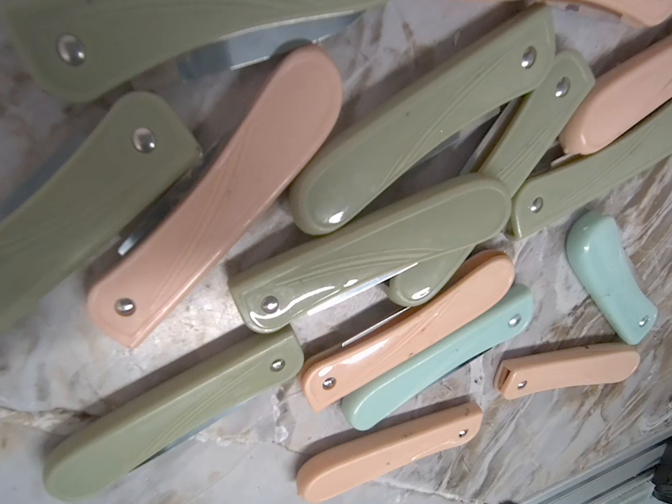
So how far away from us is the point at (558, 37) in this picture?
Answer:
Somewhere near 6.0 in.
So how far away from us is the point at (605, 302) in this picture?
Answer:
Somewhere near 8.1 in.
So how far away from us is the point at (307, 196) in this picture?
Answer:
Somewhere near 4.8 in.
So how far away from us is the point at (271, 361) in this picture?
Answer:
Somewhere near 5.3 in.
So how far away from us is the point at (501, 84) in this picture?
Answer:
Somewhere near 5.4 in.
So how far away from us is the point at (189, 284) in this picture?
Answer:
Somewhere near 4.5 in.
